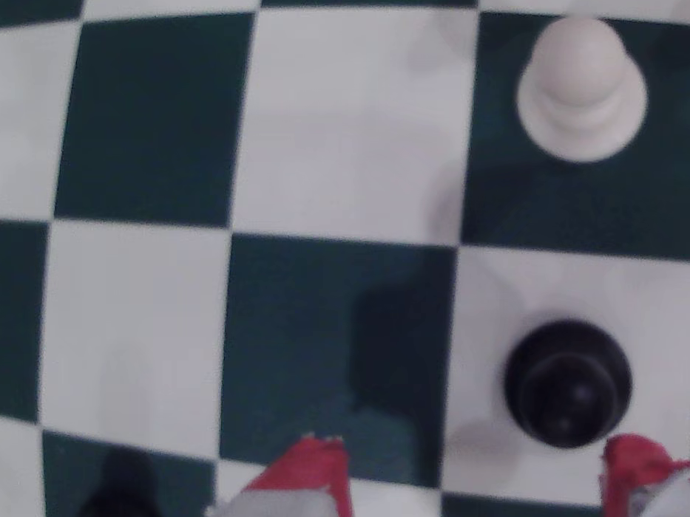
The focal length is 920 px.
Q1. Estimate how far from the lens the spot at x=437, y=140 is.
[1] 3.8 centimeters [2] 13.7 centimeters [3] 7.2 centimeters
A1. 2

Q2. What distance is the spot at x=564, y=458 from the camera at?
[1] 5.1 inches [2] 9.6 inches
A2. 1

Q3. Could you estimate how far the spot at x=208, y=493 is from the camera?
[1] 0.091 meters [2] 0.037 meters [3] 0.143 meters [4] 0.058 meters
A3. 3

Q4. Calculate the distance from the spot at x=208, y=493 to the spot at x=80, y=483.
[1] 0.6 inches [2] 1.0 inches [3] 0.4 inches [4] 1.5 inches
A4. 2

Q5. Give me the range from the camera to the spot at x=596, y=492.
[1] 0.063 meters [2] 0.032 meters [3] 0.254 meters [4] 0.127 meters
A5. 4

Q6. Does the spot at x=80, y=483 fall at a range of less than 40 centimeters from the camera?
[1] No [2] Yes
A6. 2

